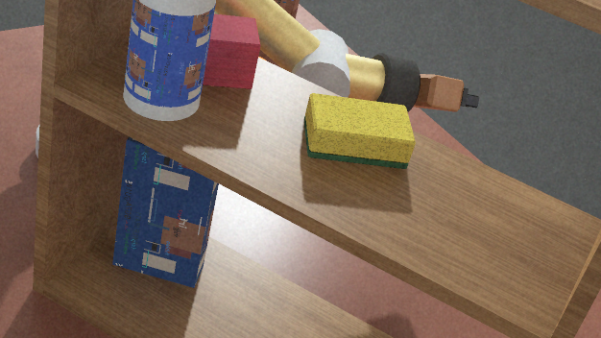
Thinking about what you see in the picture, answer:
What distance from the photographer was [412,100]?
3.503 ft

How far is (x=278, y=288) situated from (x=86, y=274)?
0.694 ft

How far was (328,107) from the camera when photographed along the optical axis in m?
0.84

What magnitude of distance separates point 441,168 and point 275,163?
0.514ft

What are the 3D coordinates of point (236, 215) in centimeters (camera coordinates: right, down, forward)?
(-7.9, 5.8, 116.2)

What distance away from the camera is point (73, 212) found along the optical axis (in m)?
0.98

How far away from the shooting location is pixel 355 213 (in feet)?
2.55

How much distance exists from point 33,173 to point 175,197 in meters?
0.28

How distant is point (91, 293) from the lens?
99.6cm

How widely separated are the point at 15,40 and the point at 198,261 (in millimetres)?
557

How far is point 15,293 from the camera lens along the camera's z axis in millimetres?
995

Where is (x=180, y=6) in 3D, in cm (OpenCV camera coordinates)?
(-9.8, -13.2, 75.7)

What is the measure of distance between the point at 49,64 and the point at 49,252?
0.23 m

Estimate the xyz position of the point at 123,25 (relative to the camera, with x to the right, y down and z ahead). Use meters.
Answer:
(-0.170, -0.138, 0.895)

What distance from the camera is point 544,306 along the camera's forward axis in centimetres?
73.3

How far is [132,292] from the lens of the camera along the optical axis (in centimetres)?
100.8

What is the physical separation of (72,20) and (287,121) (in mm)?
212

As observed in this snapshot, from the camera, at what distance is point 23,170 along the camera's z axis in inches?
45.28
